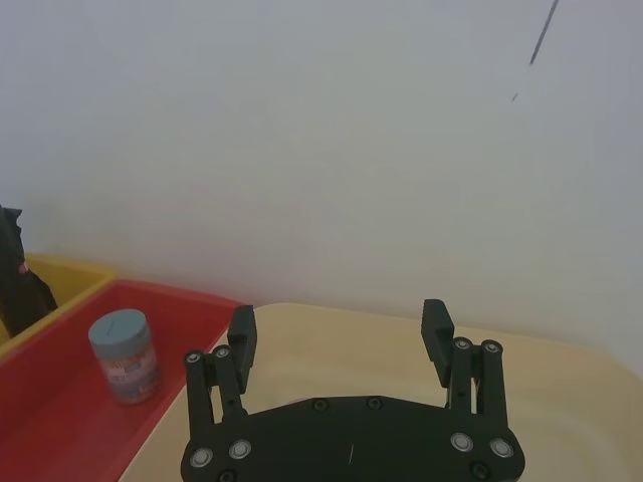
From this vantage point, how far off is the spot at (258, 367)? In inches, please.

16.1 in

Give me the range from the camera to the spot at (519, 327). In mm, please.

379 mm

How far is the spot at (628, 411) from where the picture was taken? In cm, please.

31.8 cm

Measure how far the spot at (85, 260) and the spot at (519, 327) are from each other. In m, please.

0.528 m

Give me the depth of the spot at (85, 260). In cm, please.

52.1 cm

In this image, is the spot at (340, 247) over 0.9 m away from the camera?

No

